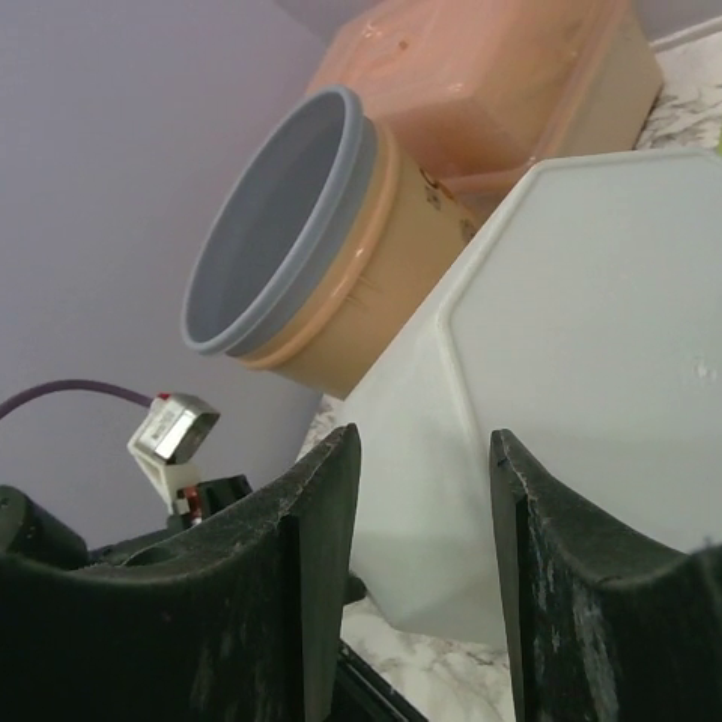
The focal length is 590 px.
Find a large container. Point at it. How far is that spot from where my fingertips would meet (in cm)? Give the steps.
Where the fingertips would meet: at (420, 442), depth ≈ 14.9 cm
Large container: at (334, 233), depth ≈ 39.8 cm
Forward = object depth − fingertip depth = 39.8 − 14.9 = 24.9 cm
Right of the fingertips ≈ -6.8 cm
Down from the fingertips ≈ -10.8 cm
Distance = √(forward² + right² + down²) = √(24.9² + (-6.8)² + (-10.8)²) = 28.0 cm
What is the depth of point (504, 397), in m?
0.154
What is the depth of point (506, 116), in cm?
49.7
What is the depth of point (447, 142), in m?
0.541
